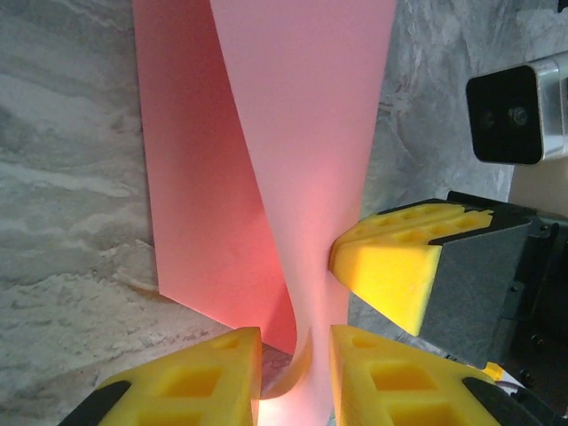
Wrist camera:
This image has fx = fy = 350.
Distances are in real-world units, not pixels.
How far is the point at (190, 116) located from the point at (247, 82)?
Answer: 0.020 metres.
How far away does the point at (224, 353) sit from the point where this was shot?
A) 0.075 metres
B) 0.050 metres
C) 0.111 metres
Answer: A) 0.075 metres
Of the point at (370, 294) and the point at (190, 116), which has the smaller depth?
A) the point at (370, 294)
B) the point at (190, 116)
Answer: B) the point at (190, 116)
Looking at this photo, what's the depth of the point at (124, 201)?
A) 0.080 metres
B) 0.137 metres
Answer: A) 0.080 metres
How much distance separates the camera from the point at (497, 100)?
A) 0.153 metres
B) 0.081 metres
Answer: A) 0.153 metres
